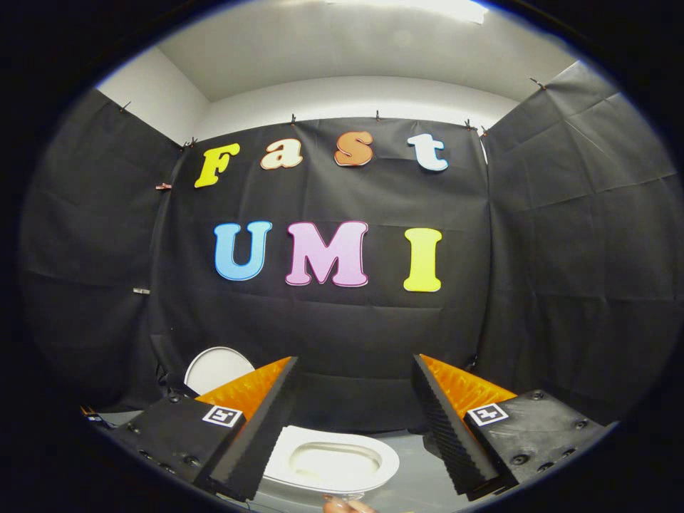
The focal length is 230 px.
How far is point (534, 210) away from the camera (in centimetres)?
64.5

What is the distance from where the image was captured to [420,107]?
3.722 ft

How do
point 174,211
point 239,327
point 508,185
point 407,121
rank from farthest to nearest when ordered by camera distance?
point 174,211 > point 407,121 > point 239,327 > point 508,185

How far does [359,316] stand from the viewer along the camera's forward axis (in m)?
0.903

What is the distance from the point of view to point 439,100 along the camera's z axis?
1126mm

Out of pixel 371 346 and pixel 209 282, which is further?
pixel 209 282

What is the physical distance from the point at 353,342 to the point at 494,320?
1.968 feet

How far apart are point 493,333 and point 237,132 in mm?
1994

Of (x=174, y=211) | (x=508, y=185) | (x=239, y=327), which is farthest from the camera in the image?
(x=174, y=211)

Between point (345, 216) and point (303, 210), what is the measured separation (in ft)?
0.653

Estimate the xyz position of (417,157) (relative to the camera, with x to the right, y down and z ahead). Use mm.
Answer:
(361, -567, 1010)

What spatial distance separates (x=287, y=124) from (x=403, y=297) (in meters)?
1.334

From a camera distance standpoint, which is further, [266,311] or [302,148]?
[302,148]

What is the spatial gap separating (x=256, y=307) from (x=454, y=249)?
36.23 inches

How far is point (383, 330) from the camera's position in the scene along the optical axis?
0.877 m

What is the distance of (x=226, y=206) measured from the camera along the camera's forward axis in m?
1.141

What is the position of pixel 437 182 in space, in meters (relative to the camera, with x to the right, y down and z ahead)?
(0.437, -0.403, 0.970)

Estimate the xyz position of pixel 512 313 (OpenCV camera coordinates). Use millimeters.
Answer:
(655, 246, 701)

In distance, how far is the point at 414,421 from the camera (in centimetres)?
77.2

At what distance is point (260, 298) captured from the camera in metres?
0.994

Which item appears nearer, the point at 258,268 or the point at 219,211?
the point at 258,268

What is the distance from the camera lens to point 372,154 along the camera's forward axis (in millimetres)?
1064

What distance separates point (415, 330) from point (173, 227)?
59.61 inches
